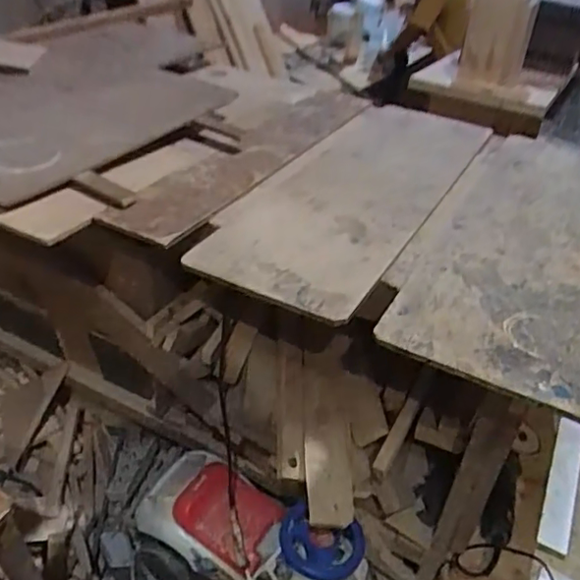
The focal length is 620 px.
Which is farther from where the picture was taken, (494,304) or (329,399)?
(329,399)

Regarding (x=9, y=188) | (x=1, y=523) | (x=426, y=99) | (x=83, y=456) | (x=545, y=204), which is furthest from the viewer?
(x=426, y=99)

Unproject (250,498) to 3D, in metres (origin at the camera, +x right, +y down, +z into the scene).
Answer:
(-0.090, 0.475, 1.398)

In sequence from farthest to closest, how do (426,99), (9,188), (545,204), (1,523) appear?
(426,99)
(545,204)
(9,188)
(1,523)

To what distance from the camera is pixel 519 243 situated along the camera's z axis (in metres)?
1.179

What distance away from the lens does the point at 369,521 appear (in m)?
1.331

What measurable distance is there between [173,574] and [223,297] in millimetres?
608

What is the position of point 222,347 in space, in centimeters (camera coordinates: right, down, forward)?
(-14.3, 12.2, 130.8)

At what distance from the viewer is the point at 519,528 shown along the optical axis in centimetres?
135.9

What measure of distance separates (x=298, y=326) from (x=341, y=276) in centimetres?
33.6

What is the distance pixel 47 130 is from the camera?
1.374 meters

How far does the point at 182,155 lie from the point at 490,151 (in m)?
0.787

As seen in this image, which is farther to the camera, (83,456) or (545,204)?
(83,456)

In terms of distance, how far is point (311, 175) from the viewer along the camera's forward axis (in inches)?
52.51

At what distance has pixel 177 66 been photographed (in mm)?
1825

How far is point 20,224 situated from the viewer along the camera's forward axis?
3.531 ft

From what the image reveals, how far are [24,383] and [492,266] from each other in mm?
1382

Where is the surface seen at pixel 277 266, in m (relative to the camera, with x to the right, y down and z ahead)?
(-0.020, -0.038, 1.003)

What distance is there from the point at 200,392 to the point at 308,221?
18.07 inches

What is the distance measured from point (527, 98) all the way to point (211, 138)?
5.526ft

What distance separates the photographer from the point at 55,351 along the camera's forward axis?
5.577ft

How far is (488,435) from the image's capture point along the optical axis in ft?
3.585

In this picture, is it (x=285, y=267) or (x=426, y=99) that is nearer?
(x=285, y=267)
